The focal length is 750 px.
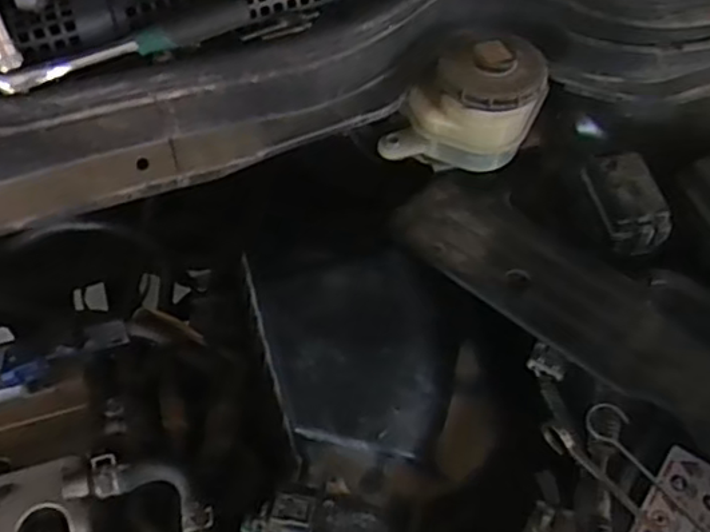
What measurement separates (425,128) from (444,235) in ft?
0.257

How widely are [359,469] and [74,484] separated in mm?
200

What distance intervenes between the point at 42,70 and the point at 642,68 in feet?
1.297

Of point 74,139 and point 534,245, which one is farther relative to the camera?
point 534,245

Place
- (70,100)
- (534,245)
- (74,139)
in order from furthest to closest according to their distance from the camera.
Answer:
(534,245), (74,139), (70,100)

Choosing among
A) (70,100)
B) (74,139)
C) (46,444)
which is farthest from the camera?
(46,444)

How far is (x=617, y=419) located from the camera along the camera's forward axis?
452 millimetres

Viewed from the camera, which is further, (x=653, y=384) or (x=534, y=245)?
(x=534, y=245)

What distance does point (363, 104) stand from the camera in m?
0.527

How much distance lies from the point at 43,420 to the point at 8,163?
0.218 meters

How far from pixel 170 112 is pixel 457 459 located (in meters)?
0.287

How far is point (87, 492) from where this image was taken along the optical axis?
1.665 feet

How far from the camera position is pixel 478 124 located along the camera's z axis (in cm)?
51.9

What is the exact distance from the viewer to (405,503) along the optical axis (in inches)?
18.92

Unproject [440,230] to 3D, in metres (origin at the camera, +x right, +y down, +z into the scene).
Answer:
(0.062, -0.026, 0.545)

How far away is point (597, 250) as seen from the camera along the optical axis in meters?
0.547

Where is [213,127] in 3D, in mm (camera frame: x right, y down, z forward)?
(-93, -91, 494)

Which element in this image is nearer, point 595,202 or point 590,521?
point 590,521

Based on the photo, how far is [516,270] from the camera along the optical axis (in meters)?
0.514

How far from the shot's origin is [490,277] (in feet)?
1.688

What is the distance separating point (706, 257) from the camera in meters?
0.528

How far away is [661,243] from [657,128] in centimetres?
9.3

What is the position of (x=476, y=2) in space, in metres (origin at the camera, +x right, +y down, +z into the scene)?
(0.087, -0.189, 0.540)
